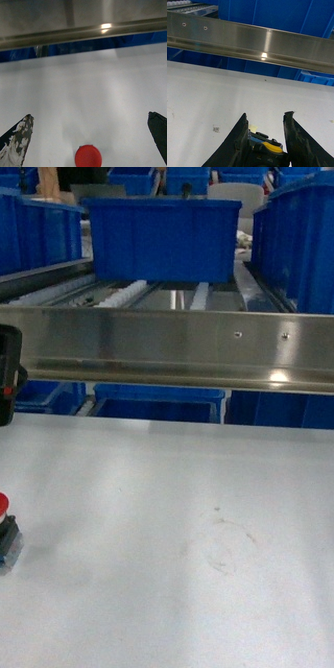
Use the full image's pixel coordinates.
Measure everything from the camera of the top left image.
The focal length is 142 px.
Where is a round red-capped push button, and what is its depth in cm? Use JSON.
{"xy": [87, 157], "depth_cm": 19.3}
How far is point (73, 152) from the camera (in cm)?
26.2
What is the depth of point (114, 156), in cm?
25.6
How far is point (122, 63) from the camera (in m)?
0.36
